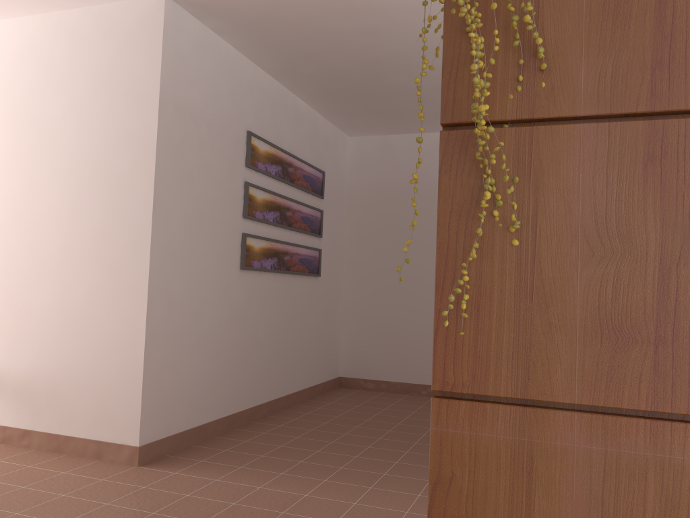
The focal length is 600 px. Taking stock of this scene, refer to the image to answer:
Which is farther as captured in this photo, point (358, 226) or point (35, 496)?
point (358, 226)

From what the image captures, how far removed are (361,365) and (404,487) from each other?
9.58 ft

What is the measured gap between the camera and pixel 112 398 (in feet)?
10.4

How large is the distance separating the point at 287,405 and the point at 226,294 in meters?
1.33

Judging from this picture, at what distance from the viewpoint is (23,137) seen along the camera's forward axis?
350 centimetres

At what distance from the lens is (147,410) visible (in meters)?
3.15

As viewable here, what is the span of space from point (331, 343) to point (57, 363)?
279 centimetres

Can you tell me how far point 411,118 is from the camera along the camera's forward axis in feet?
17.4

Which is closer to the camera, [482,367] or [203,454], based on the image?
[482,367]

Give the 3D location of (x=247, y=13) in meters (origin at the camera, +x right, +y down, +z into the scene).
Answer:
(-0.56, -1.40, 3.41)

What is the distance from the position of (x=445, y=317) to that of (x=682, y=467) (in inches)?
14.1

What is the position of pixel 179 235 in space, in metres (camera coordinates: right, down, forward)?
(-0.94, -0.13, 3.38)

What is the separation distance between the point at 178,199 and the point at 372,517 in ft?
6.45

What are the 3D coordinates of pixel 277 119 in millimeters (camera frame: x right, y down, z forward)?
(-511, -1050, 4507)

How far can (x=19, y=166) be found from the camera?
3497mm

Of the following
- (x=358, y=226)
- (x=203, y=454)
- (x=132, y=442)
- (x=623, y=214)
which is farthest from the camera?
(x=358, y=226)

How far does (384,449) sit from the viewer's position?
3.61 m

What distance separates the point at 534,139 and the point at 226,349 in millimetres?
3295

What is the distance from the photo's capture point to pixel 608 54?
0.83m

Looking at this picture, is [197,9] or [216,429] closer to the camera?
[197,9]

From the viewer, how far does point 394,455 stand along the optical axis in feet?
11.4

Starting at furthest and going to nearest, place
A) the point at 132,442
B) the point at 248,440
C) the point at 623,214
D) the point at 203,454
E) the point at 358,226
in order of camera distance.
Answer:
the point at 358,226
the point at 248,440
the point at 203,454
the point at 132,442
the point at 623,214

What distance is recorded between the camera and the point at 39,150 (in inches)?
136
